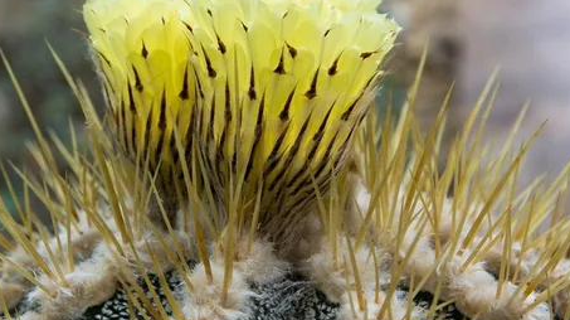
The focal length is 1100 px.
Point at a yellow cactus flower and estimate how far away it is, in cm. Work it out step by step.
Pixel: (242, 78)
Endpoints: (101, 68), (375, 86)
Size in the image = √((375 − 101)² + (86 − 68)²) = 275 px
True size ≈ 4.4 cm
Depth = focal length × true size ÷ size in the image = 1100 × 4.4 ÷ 275 = 17.6 cm
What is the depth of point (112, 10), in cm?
17.7
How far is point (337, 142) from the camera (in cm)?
17.7
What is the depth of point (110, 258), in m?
0.18
